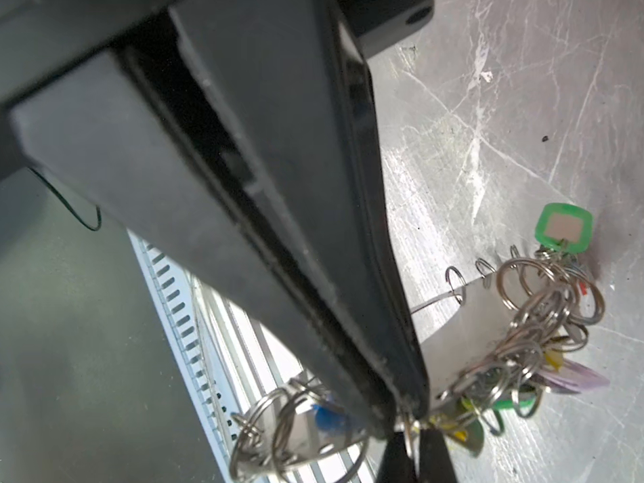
Query: From the camera, how far is the green tag at pixel (563, 225) in mm?
Result: Measured from the camera, the green tag at pixel (563, 225) is 237 millimeters away.
Query: Check if point (507, 73) is closer to camera than point (286, 178).
Result: no
Query: depth of point (11, 34)
In mm, please.
Result: Measured from the camera, point (11, 34) is 69 millimeters away.
Query: Which one is less deep in the scene, point (166, 391) or point (255, 287)?
Result: Of point (166, 391) and point (255, 287), the one in front from the camera's view is point (255, 287).
Query: Could you estimate how far point (281, 40) is from the camera in mm?
Result: In this image, the depth of point (281, 40) is roughly 65 millimeters.
